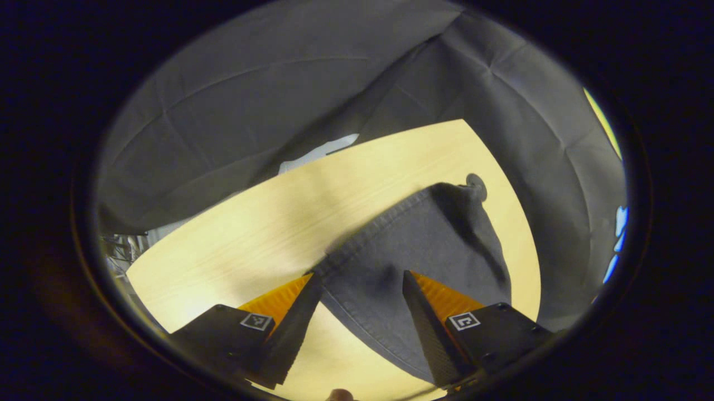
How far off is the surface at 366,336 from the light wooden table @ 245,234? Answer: 182mm
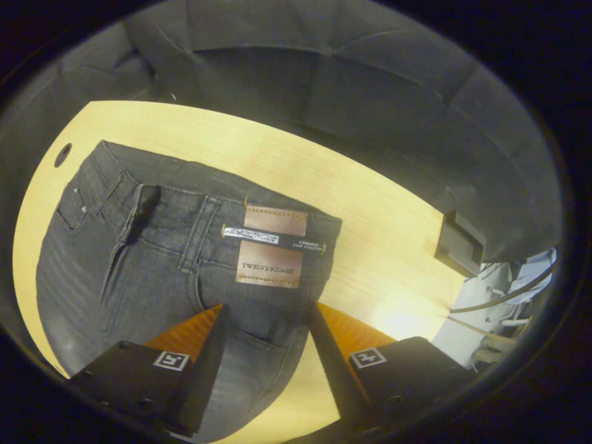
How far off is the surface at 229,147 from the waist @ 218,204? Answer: 70mm
